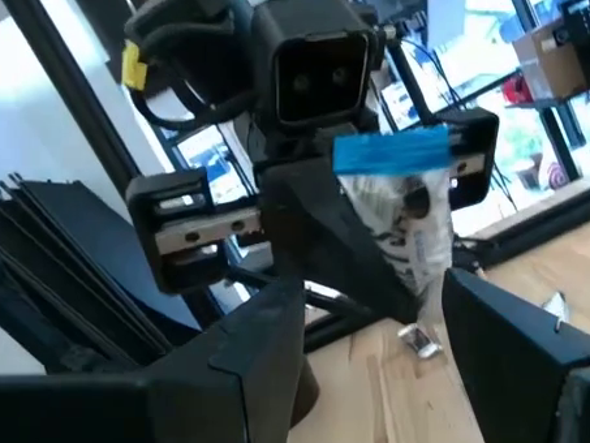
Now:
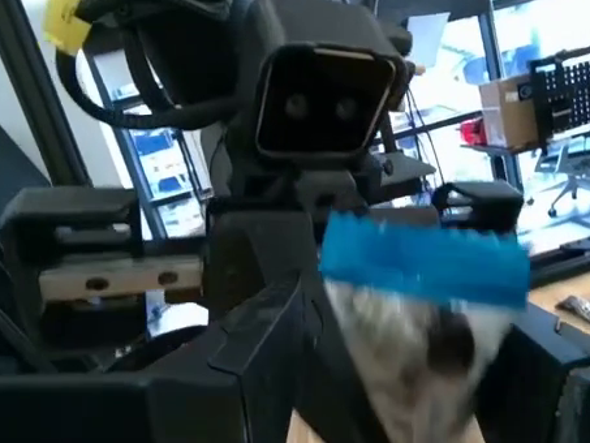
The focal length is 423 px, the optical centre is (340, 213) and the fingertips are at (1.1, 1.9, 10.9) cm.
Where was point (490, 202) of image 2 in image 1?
[471, 124]
